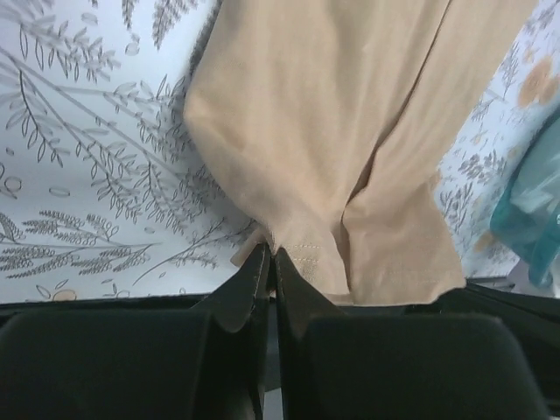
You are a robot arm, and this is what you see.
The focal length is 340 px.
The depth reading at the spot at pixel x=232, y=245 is 220 mm.
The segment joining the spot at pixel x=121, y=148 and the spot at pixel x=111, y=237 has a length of 48 mm.
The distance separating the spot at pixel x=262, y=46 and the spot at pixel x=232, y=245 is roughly 117 mm.
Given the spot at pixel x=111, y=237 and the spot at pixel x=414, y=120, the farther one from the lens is the spot at pixel x=414, y=120.
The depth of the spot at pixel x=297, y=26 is 166 mm.
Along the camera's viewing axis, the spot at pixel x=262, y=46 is 158 mm out.
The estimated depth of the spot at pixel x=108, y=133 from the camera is 147 mm.
